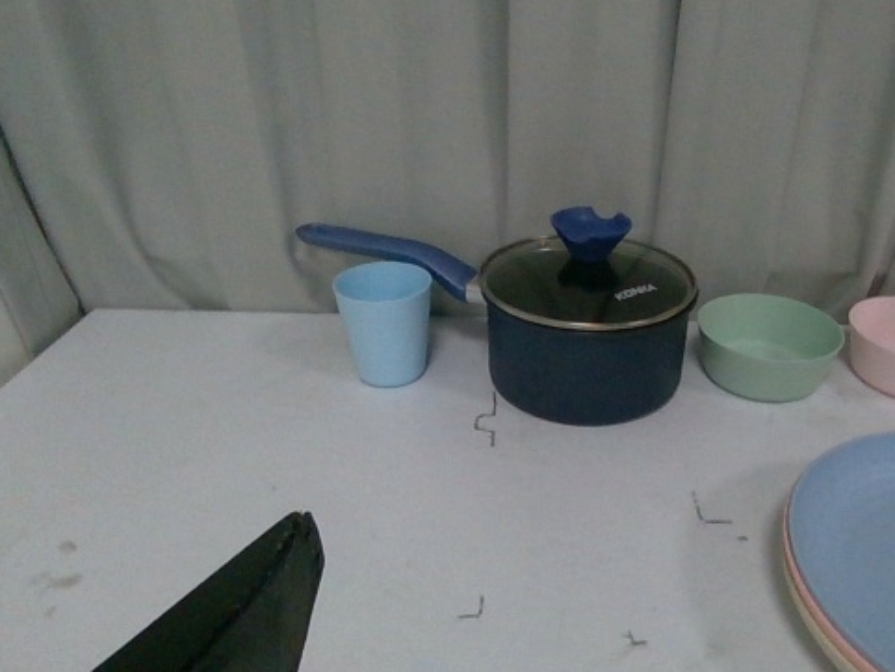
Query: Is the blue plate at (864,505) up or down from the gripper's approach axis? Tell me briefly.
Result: Go down.
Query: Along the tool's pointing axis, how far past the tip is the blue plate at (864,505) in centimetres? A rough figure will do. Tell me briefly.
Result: About 28cm.
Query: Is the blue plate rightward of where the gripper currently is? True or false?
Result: true
